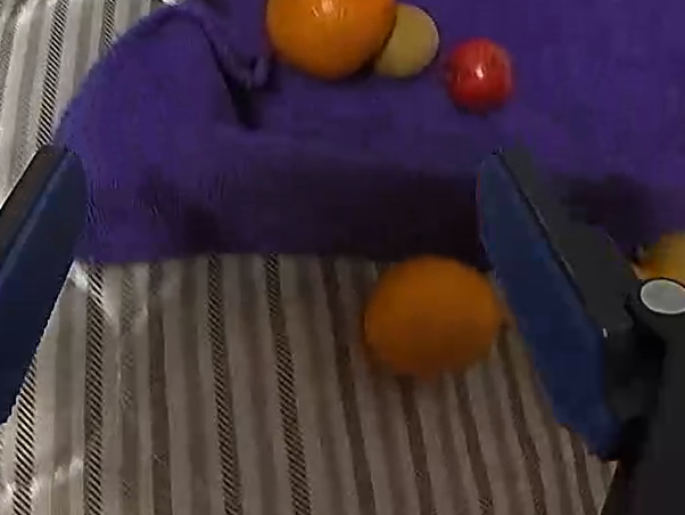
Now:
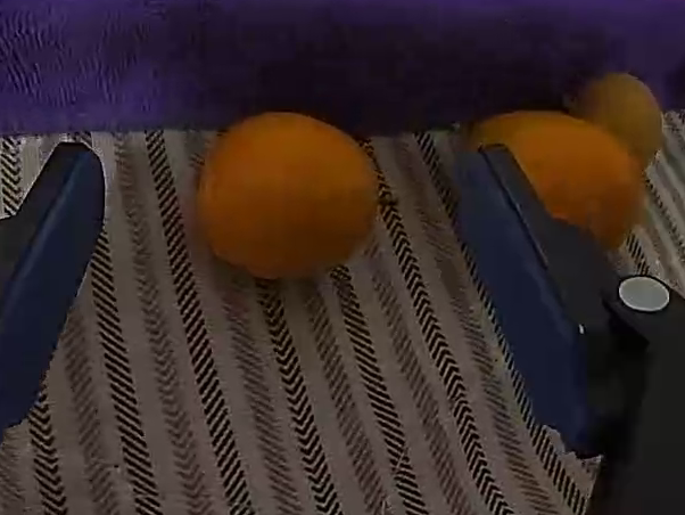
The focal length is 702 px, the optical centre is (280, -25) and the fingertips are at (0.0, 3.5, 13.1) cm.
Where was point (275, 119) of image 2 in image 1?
[429, 260]
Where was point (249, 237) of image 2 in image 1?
[398, 346]
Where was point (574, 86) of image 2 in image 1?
[650, 241]
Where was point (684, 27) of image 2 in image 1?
out of view
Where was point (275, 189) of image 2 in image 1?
[421, 313]
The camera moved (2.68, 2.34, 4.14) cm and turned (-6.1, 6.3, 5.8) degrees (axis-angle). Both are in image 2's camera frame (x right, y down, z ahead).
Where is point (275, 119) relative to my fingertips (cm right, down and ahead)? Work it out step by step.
Match in image 1: (429, 260)
Lens distortion: too large to triangulate
Depth ≈ 12.6 cm
Right of the camera = (x - centre x) · depth / focal length = (275 - 280) · 12.6 / 702 = -0.1 cm
Down from the camera = (y - centre y) · depth / focal length = (119 - (-25)) · 12.6 / 702 = 2.6 cm
From the fingertips = (right, down, depth) - fingertips = (-0.1, 2.6, 12.6) - (0.0, 3.5, 13.1) = (-0.1, -0.9, -0.5) cm
Between the fingers? yes
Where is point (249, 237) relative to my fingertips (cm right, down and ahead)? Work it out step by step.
Match in image 1: (398, 346)
Lens distortion: too large to triangulate
Depth ≈ 11.6 cm
Right of the camera ≈ -0.5 cm
Down from the camera ≈ 4.6 cm
From the fingertips = (right, down, depth) - fingertips = (-0.5, 4.6, 11.6) - (0.0, 3.5, 13.1) = (-0.5, 1.1, -1.5) cm
Between the fingers? yes
